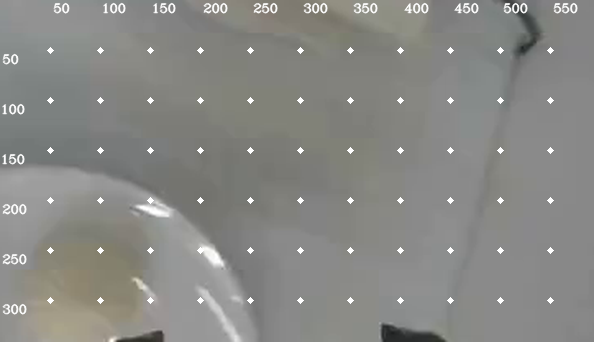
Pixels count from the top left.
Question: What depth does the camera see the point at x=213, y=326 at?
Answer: 398 millimeters

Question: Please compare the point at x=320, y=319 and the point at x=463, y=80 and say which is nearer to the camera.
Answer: the point at x=320, y=319

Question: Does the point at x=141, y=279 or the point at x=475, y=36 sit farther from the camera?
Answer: the point at x=475, y=36

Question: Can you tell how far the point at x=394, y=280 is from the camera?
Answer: 494 millimeters

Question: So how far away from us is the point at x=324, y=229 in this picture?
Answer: 457 millimeters

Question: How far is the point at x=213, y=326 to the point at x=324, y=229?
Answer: 124 millimeters

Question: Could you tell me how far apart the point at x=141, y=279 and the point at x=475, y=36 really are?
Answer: 389 millimeters

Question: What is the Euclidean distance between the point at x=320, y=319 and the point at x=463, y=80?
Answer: 267 millimeters

